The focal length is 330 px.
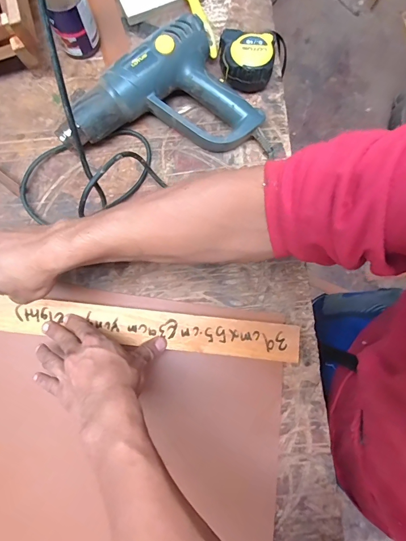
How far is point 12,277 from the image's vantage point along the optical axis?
0.317 m

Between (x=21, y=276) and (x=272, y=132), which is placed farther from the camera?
(x=272, y=132)

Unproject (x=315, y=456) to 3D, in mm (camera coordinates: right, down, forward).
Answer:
(147, 241, 453)

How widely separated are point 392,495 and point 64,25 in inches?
27.28

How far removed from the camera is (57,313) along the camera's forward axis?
0.434 m

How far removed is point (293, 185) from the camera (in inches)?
9.76

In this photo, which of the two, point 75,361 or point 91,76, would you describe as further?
point 91,76

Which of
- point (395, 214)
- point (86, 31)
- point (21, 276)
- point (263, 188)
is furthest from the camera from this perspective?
point (86, 31)

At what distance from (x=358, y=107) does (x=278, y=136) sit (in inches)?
46.55

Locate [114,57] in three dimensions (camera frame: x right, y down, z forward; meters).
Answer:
(-0.147, -0.354, 0.523)

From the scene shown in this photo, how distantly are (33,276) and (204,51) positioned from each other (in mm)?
395

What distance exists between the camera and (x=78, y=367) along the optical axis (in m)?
0.351

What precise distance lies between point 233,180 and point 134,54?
29.8 cm

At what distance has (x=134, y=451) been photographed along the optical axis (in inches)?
10.72

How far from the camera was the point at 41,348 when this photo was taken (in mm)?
420

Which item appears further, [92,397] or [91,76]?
[91,76]

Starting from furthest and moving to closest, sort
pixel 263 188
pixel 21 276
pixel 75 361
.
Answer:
pixel 75 361, pixel 21 276, pixel 263 188

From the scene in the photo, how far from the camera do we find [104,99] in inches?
17.14

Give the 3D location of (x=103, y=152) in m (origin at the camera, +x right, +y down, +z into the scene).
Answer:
(-0.155, -0.184, 0.499)

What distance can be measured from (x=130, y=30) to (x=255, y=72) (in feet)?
0.775

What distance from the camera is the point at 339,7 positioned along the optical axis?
5.030 ft

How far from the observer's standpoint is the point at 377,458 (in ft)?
1.185

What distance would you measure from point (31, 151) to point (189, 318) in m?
0.356
